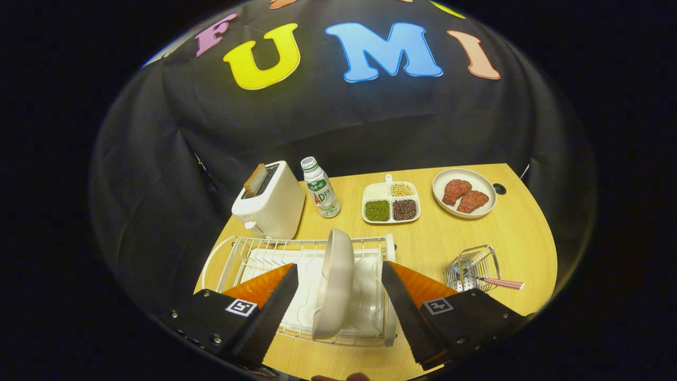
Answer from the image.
The range from the camera to the wooden bench located at (476,238) is 32.1 cm.
From the viewpoint of this photo, the small drink bottle located at (320,188) is 41.9 cm away.
The camera's distance to the white toaster located at (272,203) comes out to 38.4 cm.
The camera is separated from pixel (280,164) by 48.7 cm.
The distance from the camera to pixel (358,67) is 39.0 cm.
